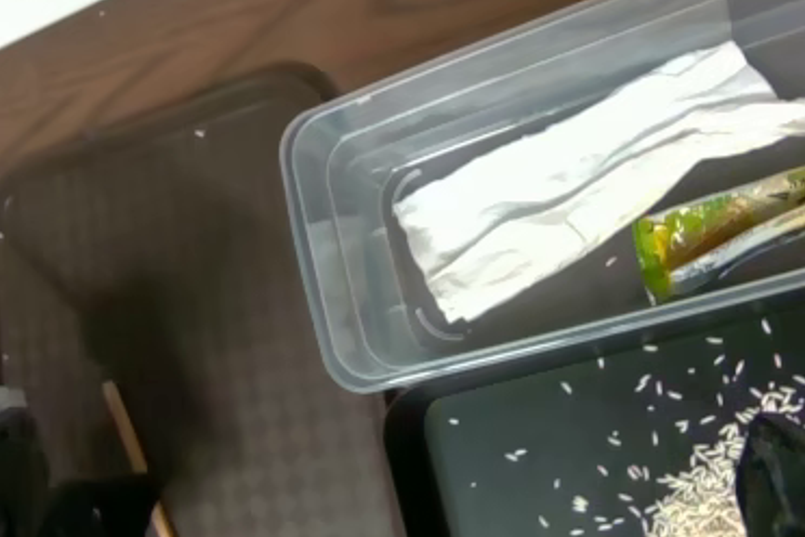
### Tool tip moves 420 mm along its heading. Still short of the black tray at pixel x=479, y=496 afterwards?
no

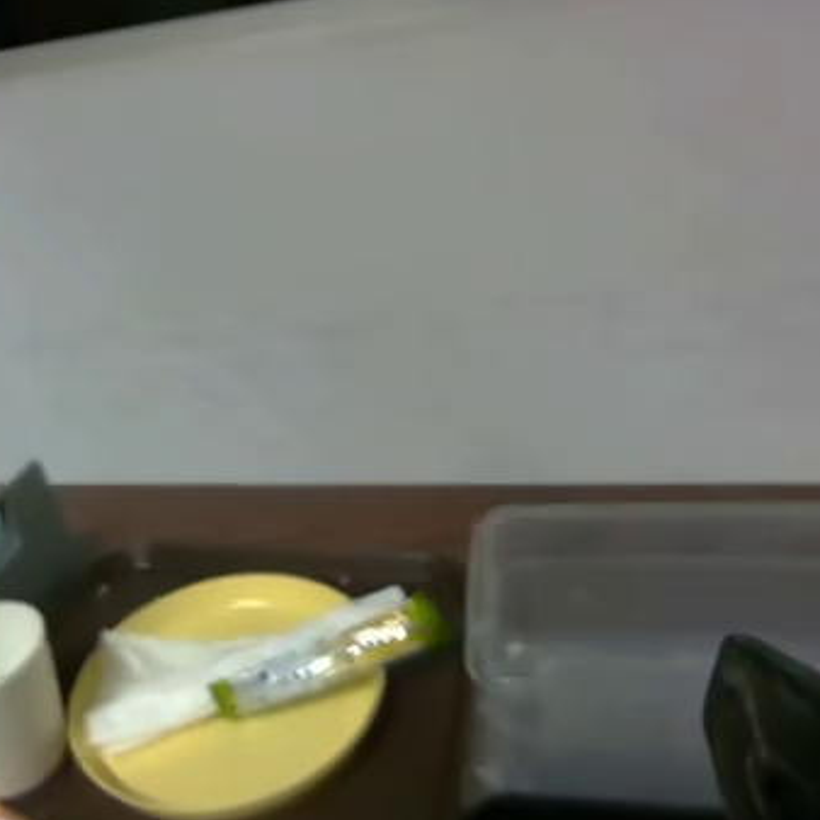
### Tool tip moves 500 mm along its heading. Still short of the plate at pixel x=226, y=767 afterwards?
no

